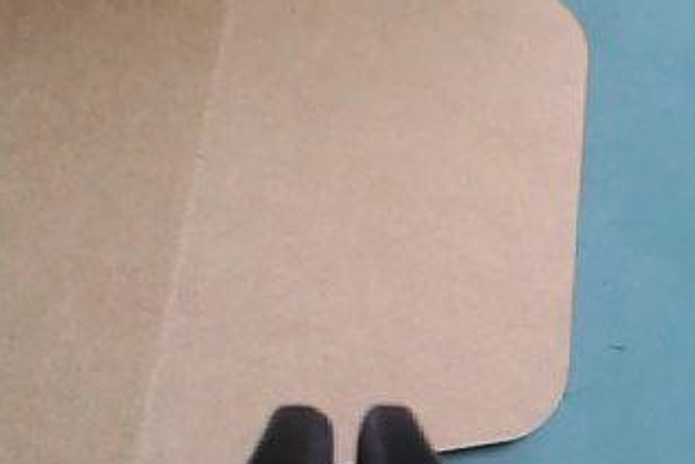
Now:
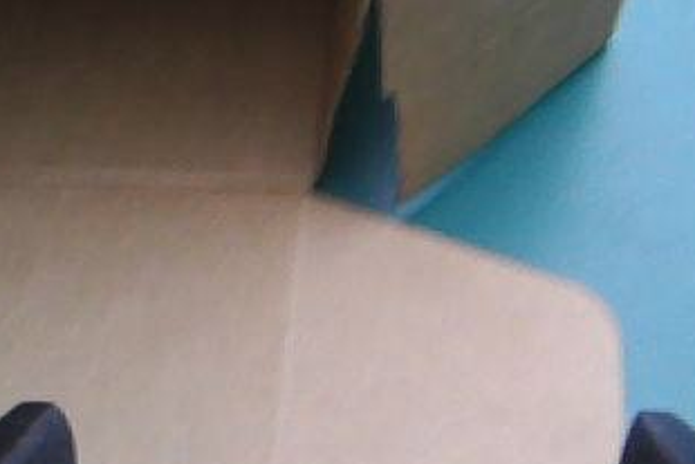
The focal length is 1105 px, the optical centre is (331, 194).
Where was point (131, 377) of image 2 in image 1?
[42, 14]
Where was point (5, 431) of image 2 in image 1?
on the gripper
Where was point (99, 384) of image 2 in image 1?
[5, 16]
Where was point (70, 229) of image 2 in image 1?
out of view
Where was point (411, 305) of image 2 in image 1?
out of view
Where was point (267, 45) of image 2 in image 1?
out of view
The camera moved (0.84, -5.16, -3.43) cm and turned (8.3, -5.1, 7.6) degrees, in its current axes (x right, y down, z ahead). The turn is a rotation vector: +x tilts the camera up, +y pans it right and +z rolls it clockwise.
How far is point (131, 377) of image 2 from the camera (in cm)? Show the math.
Same point in image 1: (42, 14)
Lens distortion: small
Corrected for the turn = (42, 14) rotated by (-8.3, 5.1, -7.6) degrees = (137, 209)
Parallax in y = 209 - 377 = -168 px
Pixels from centre = 209 - 194 = 15 px
Depth = (focal length × move down - pixels from centre × move ahead) / parallax = (1105 × (-5.16) - 15 × (-3.43)) / (-168) = (-5701.8 - (-51.45)) / (-168) = -5650.35 / (-168) = 33.6 cm
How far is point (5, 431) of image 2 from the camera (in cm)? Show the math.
Same point in image 1: it moves with the camera, so can't triangulate
Depth by eye ≈ 10.8 cm
